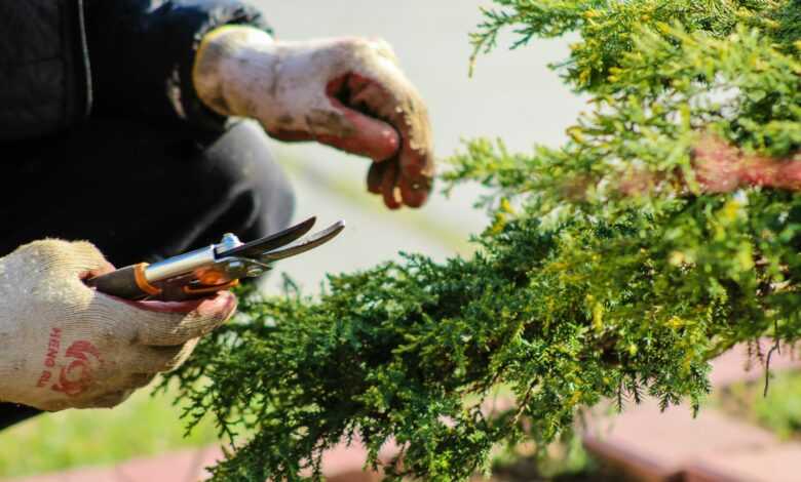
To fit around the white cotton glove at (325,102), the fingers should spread 8.7 centimetres.
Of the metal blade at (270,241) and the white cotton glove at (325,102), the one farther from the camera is the white cotton glove.
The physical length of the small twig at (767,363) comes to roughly 3.3 centimetres.
